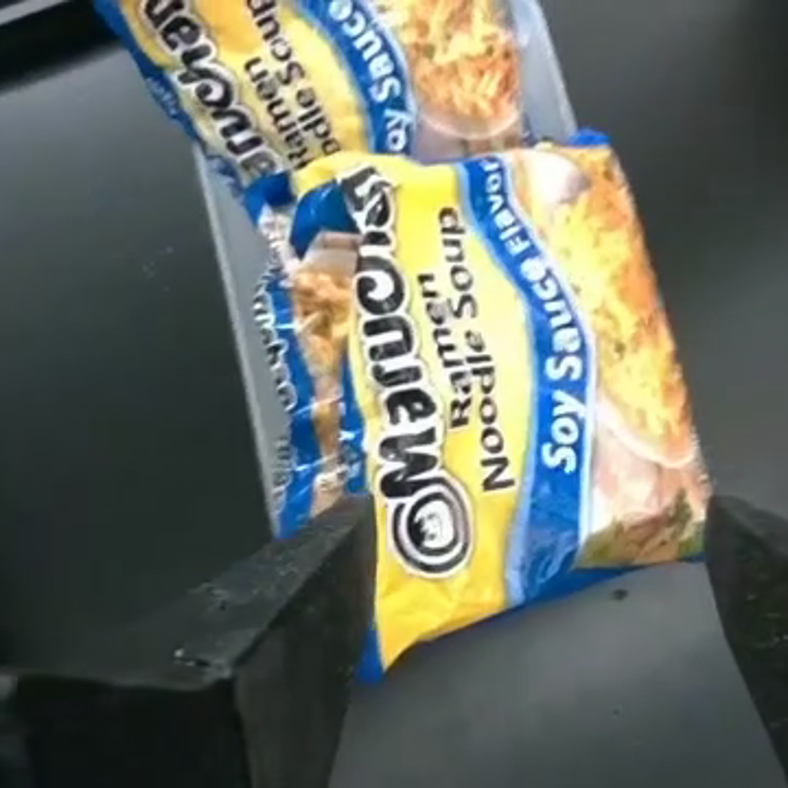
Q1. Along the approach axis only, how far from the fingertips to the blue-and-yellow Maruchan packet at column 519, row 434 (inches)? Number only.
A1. 2.3

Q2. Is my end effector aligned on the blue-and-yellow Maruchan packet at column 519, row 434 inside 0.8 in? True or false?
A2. True

